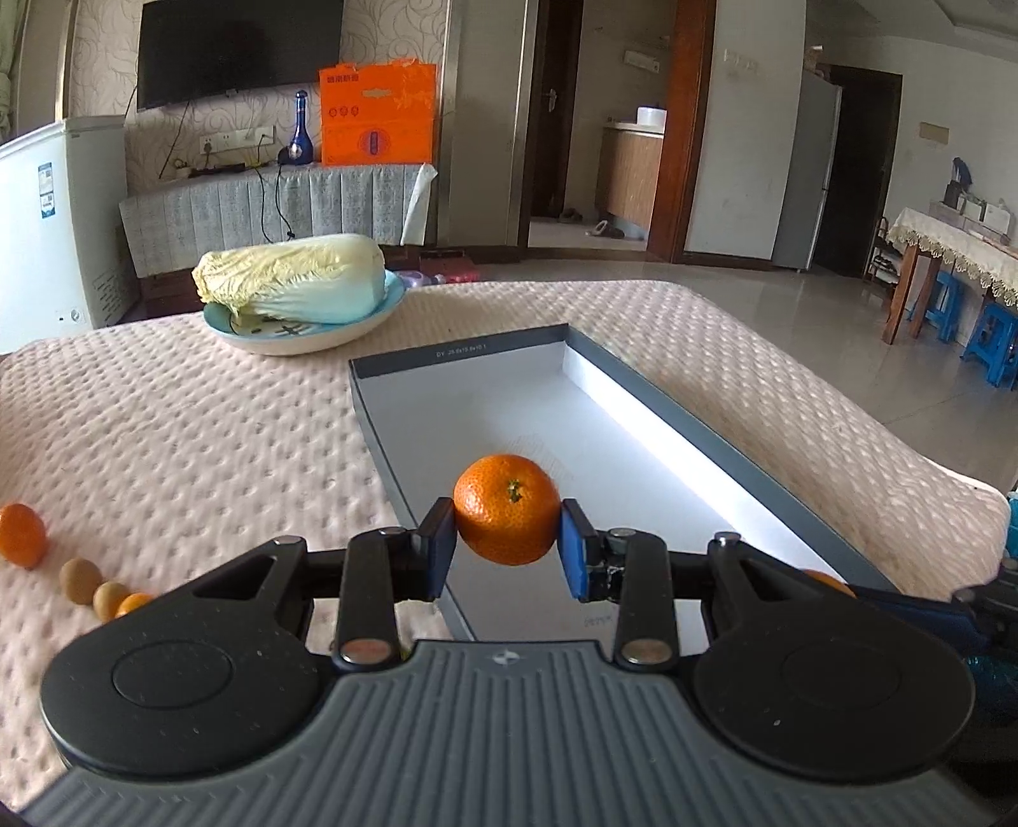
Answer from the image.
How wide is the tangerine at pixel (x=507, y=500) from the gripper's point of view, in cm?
Roughly 3.2 cm
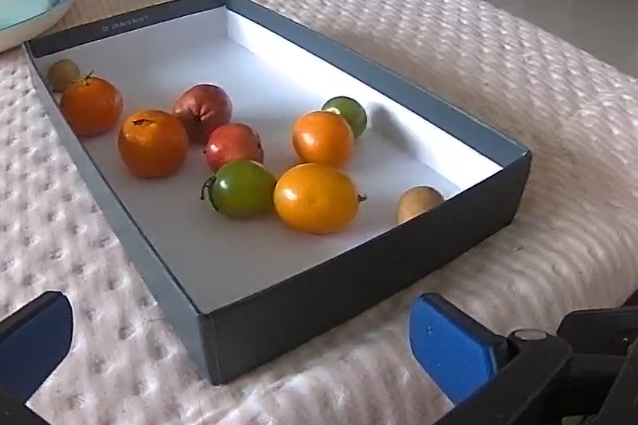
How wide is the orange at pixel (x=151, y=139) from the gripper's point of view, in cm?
Roughly 3.8 cm
